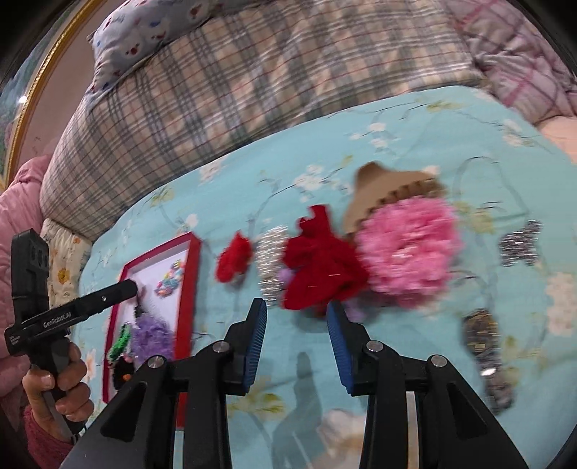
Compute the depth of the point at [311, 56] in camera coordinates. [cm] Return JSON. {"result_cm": 30.9}
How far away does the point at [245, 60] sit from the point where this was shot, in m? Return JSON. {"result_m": 0.311}
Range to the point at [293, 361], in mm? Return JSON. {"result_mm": 162}
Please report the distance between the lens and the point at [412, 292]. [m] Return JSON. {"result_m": 0.128}
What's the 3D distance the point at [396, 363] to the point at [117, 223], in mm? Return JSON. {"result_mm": 691}
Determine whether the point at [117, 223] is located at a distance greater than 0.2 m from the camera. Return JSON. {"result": true}
